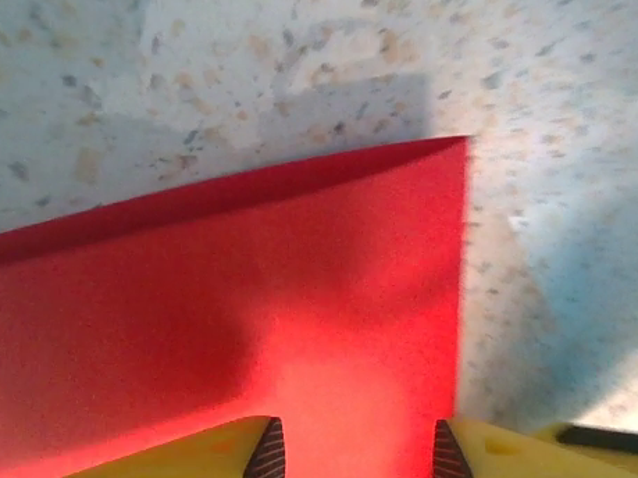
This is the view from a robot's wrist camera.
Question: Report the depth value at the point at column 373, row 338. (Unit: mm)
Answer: About 114 mm.

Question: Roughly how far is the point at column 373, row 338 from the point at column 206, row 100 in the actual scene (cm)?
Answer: Looks like 5.9 cm.

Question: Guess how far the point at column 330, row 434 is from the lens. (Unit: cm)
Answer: 12.0 cm from the camera.

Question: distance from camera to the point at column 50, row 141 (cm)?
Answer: The depth is 7.9 cm.

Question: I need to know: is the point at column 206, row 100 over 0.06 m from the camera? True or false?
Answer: true

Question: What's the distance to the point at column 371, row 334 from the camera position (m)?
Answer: The depth is 0.114 m.

